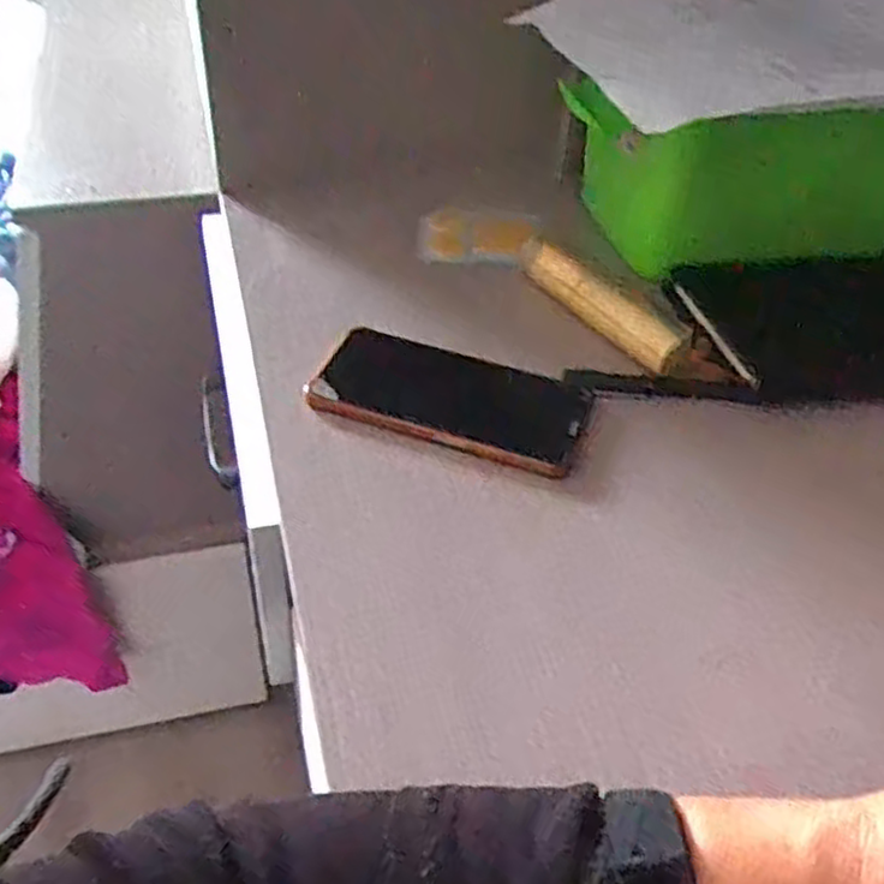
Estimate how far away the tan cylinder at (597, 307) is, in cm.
58.5
